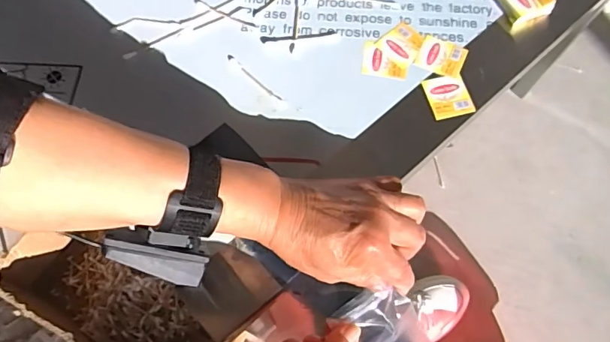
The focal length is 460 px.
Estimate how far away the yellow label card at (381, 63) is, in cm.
45.0
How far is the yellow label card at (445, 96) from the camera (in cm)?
43.4
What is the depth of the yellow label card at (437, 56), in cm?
45.0
